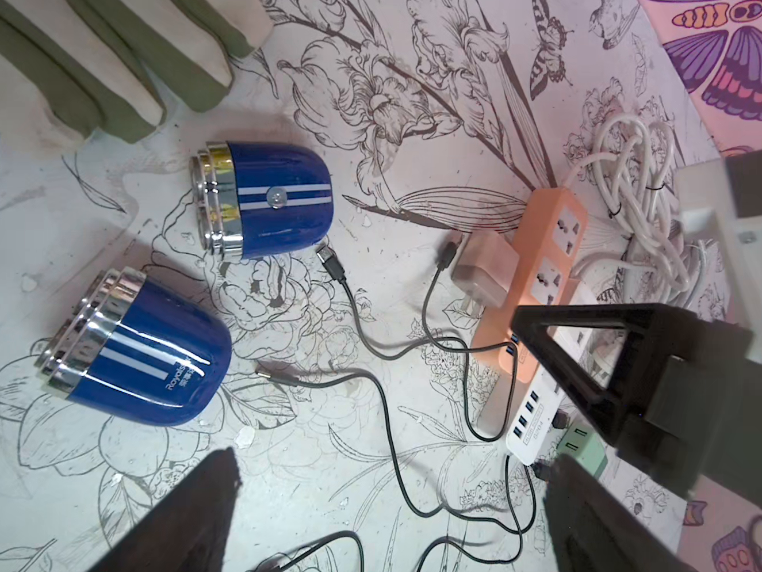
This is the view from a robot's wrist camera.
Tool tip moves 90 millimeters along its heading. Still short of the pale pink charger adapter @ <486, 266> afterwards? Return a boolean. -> true
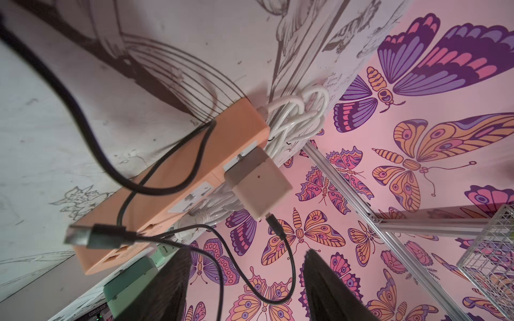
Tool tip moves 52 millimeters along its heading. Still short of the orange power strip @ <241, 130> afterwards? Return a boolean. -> true
